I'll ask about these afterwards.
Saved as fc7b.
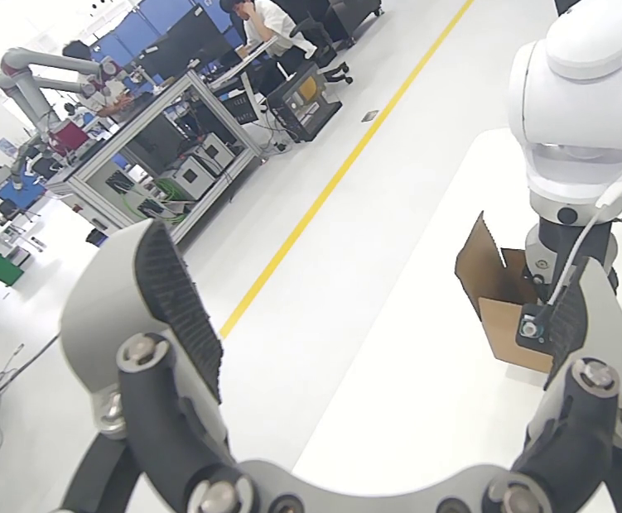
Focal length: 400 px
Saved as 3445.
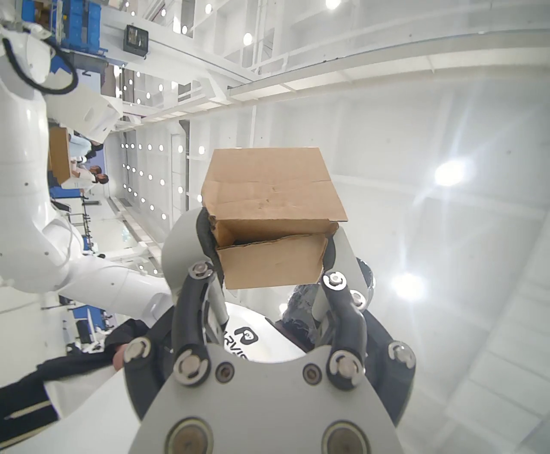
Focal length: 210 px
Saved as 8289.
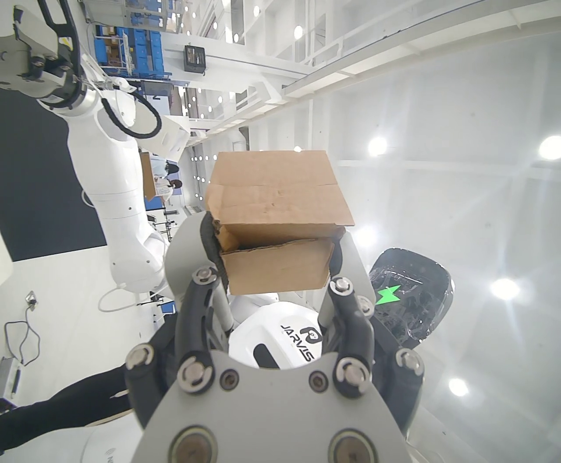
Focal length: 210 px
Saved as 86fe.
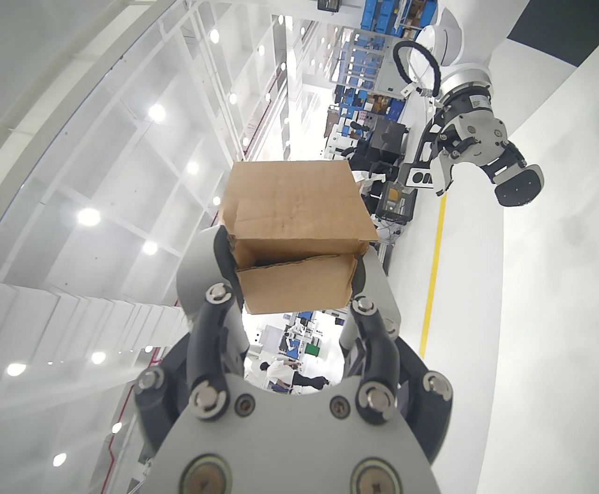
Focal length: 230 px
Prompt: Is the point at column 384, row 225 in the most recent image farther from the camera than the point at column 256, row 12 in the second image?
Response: No

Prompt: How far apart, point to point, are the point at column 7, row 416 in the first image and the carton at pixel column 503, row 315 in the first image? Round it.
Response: 4.0 m

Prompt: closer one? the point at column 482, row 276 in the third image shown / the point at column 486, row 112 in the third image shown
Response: The point at column 486, row 112 in the third image shown

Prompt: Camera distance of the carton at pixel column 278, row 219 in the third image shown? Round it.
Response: 0.1 m

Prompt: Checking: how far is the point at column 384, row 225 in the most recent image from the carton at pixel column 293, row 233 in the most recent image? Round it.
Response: 3.4 m

